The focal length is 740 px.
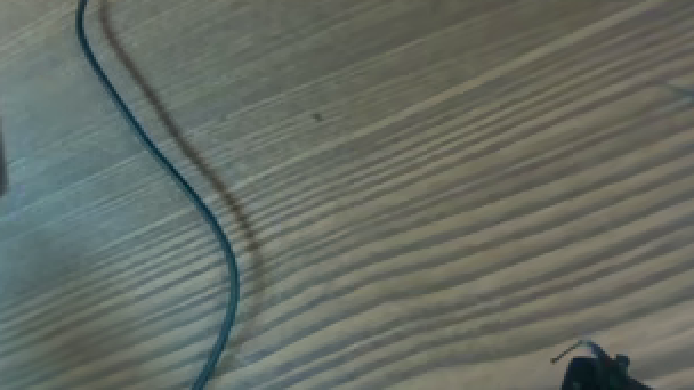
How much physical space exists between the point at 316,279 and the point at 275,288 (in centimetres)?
1.9

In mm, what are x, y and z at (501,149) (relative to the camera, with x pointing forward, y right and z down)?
(311, 59, -19)

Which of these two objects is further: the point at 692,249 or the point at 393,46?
the point at 393,46

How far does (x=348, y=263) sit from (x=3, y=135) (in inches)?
7.78

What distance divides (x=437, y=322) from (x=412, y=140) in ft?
0.243

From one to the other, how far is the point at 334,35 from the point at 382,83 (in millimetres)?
32

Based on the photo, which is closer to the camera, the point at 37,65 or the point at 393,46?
the point at 393,46

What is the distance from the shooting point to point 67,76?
0.365 meters

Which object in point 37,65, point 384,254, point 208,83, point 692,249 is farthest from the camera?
point 37,65

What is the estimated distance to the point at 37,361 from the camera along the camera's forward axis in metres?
0.351

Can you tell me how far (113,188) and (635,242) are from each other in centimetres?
22.4

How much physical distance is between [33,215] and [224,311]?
0.382 feet

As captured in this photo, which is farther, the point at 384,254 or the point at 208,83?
the point at 208,83

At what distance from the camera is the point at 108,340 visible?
0.343 m

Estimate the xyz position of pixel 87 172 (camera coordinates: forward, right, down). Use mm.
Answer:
(355, -129, -11)

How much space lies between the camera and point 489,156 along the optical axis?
1.024 feet

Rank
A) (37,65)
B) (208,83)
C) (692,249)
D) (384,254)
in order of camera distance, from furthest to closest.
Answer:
1. (37,65)
2. (208,83)
3. (384,254)
4. (692,249)

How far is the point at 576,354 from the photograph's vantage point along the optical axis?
0.299 m

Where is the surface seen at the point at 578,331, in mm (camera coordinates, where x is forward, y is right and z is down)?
(300, 82, 49)

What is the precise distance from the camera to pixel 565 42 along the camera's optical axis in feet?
1.015

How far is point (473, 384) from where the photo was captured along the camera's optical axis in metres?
0.306

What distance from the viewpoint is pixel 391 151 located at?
322mm

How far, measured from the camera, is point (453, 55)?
0.319 metres
